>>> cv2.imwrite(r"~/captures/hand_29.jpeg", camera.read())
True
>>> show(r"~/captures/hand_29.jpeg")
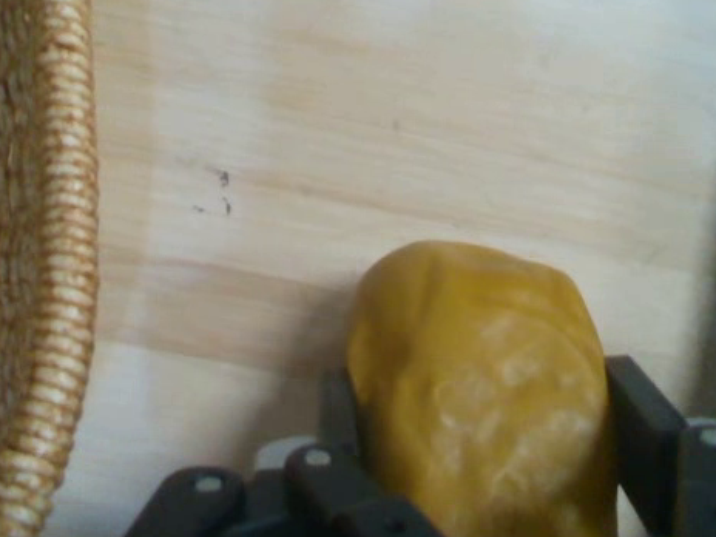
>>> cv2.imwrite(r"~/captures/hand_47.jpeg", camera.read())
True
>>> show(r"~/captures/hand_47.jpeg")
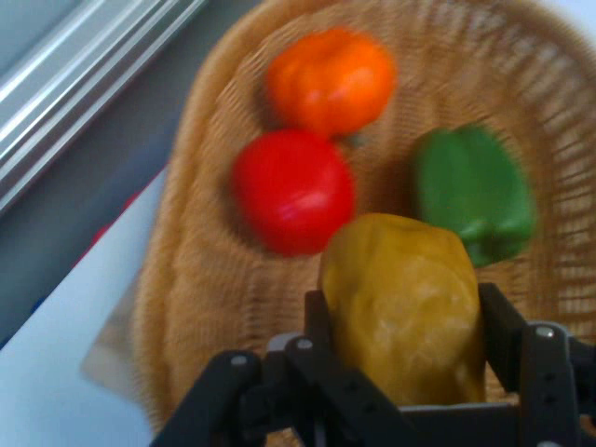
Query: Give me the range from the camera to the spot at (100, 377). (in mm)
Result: 349
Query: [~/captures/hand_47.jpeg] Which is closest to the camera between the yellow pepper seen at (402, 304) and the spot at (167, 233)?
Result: yellow pepper seen at (402, 304)
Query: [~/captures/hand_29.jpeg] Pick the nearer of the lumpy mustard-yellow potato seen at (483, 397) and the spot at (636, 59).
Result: lumpy mustard-yellow potato seen at (483, 397)
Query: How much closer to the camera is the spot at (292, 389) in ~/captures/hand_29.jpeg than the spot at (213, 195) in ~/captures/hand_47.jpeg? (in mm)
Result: 125
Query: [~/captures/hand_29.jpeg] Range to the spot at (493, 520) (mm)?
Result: 154
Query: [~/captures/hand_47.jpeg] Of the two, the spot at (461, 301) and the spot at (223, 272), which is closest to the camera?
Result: spot at (461, 301)
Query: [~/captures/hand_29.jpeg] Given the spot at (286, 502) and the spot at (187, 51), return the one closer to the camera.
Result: spot at (286, 502)
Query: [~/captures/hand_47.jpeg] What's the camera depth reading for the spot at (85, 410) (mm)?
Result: 342
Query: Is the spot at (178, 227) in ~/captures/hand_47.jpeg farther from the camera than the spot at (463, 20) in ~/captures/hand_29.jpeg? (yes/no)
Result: Yes
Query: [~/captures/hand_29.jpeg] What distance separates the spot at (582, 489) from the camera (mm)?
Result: 160
